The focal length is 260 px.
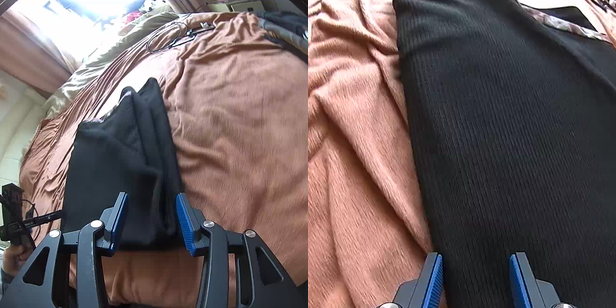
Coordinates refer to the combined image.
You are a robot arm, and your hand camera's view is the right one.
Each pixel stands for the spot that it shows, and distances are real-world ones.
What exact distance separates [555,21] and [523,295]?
0.902 ft

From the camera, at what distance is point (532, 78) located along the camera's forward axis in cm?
16.4

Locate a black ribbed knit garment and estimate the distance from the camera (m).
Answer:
[537,151], 0.145 m

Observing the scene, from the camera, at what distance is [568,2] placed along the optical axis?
38.9 centimetres

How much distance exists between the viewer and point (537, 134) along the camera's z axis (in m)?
0.149

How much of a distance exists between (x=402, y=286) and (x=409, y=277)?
0.029 meters

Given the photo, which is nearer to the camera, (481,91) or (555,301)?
(555,301)

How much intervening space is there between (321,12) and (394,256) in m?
0.204

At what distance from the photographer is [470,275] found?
0.368 ft

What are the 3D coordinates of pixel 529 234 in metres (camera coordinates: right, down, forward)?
(0.034, 0.040, 0.125)

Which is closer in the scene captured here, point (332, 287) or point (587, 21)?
point (332, 287)

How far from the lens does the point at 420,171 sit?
135 millimetres

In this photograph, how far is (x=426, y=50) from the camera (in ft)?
0.511

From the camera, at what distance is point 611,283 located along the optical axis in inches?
5.05

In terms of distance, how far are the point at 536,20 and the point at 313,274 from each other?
0.737 feet

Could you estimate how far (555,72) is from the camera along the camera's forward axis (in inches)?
6.95

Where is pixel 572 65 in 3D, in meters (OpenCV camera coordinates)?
(0.084, -0.072, 0.187)

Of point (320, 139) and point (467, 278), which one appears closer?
point (467, 278)
